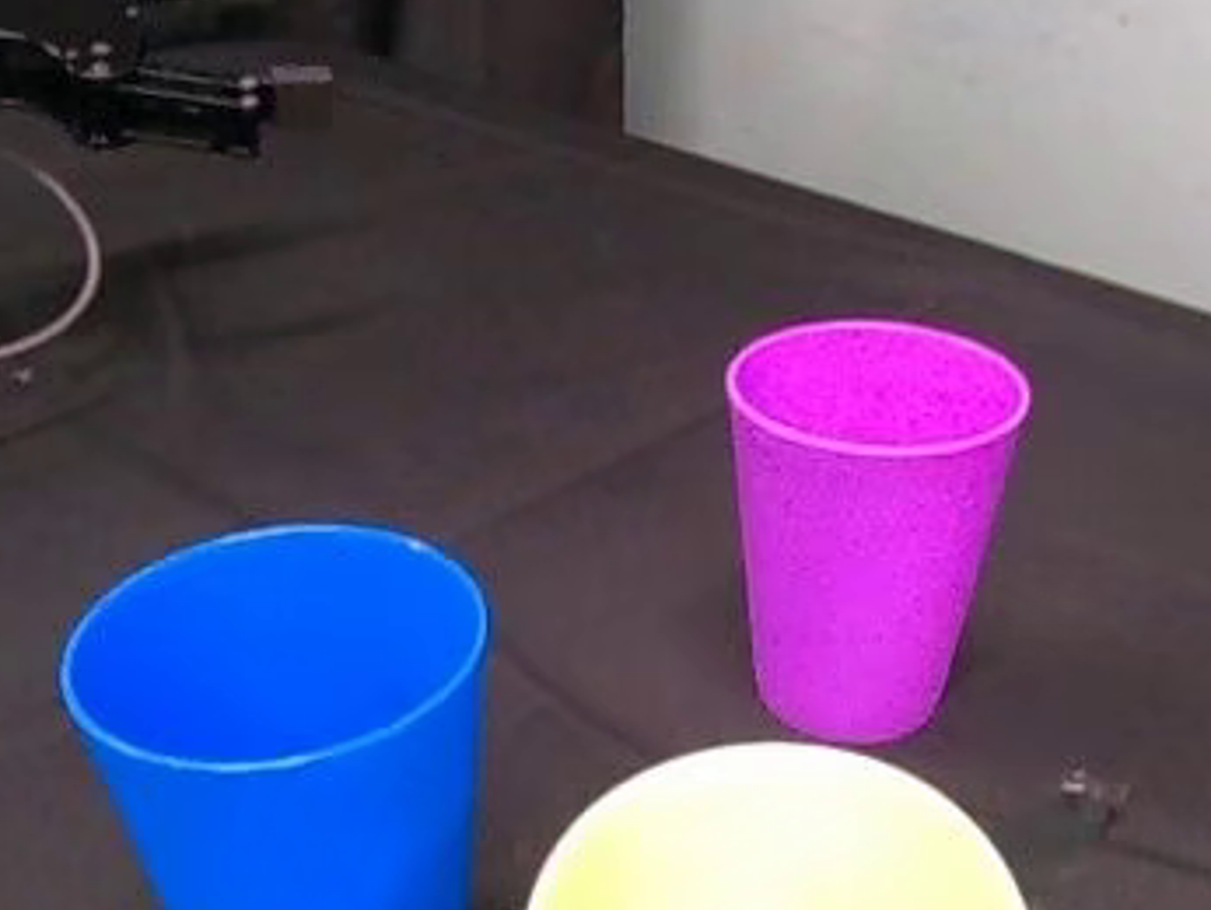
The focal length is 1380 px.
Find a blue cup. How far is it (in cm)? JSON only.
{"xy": [274, 687], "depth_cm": 24.9}
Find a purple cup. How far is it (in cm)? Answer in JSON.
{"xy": [866, 488], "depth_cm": 26.6}
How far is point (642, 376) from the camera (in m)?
0.478
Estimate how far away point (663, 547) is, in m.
0.385
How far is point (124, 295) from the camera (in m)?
0.532
